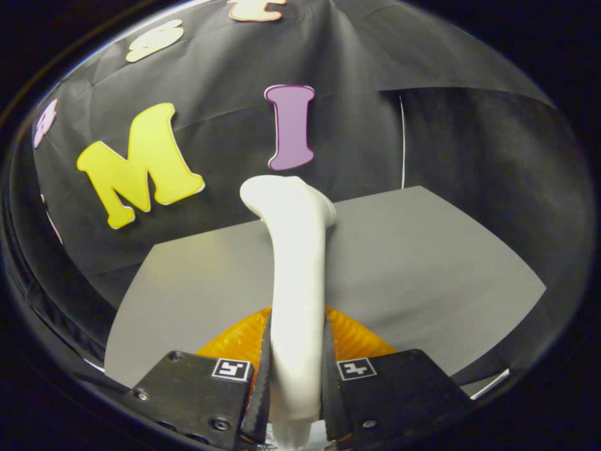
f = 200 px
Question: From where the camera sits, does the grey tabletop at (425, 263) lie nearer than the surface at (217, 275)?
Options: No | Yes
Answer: Yes

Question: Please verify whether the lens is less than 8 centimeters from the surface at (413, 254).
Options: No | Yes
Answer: No

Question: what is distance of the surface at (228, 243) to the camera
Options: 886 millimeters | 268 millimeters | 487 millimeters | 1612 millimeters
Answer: 268 millimeters

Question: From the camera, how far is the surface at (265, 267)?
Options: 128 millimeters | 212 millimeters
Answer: 212 millimeters

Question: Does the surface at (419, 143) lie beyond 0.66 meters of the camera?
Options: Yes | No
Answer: No

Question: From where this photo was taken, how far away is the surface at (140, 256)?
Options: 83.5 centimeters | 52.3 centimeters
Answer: 52.3 centimeters

